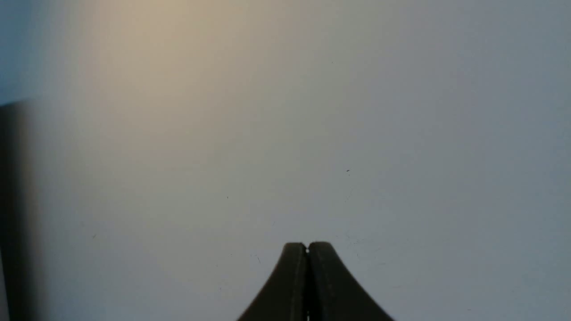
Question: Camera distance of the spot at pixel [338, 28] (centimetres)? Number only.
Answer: 39.1

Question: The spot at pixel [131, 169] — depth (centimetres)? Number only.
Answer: 48.7

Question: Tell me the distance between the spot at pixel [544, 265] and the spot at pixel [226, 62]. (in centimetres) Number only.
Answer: 35.7

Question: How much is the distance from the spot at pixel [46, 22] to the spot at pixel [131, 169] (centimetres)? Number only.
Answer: 21.5

